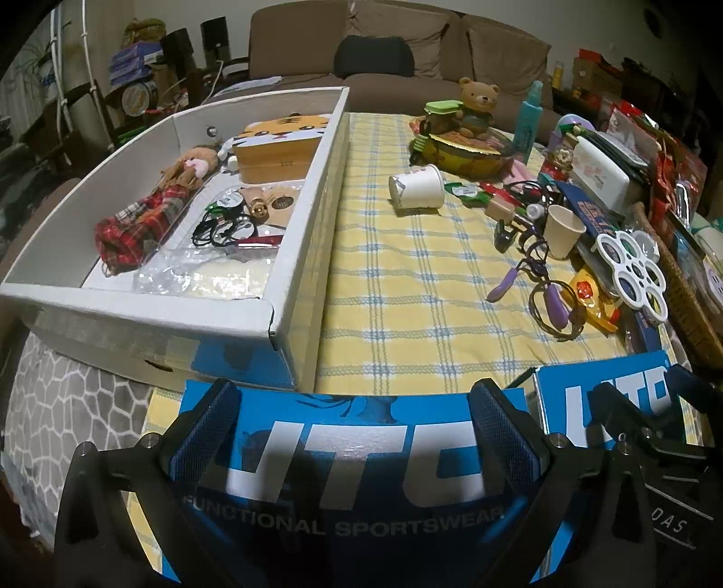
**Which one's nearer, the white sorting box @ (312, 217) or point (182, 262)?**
the white sorting box @ (312, 217)

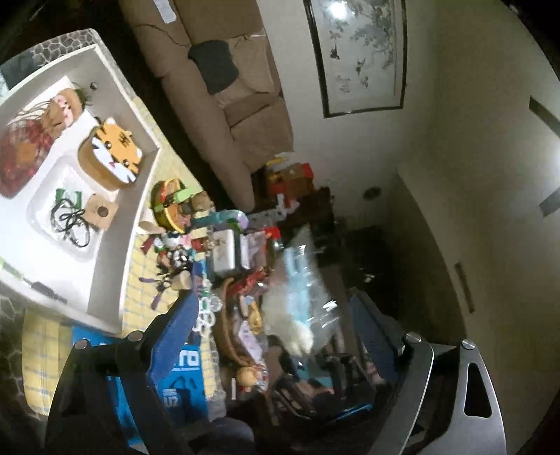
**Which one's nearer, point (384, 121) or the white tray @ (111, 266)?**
the white tray @ (111, 266)

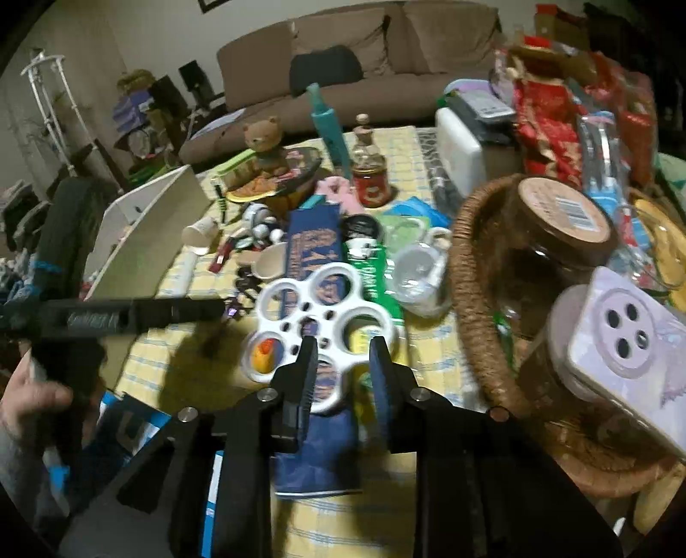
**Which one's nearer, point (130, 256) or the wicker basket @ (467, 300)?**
the wicker basket @ (467, 300)

